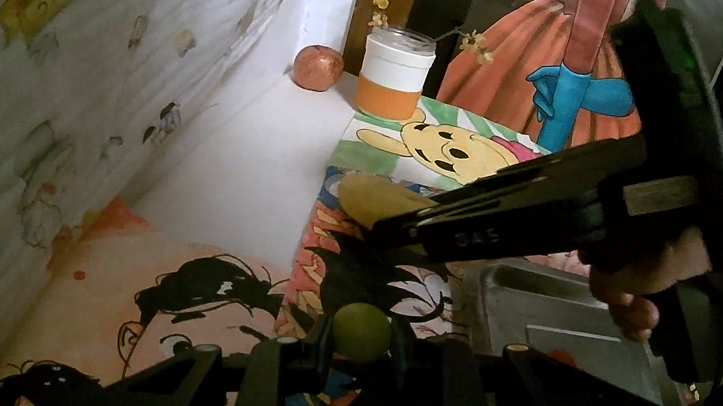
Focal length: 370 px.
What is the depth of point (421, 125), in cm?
46.2
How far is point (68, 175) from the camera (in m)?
0.135
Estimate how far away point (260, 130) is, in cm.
35.2
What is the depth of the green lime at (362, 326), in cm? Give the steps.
True size ≈ 2.2 cm
Edges: (362, 303), (362, 362)
Size in pixels = 362 - 303 = 59 px
Distance = focal length * true size / size in pixels = 370 * 2.2 / 59 = 13.8 cm
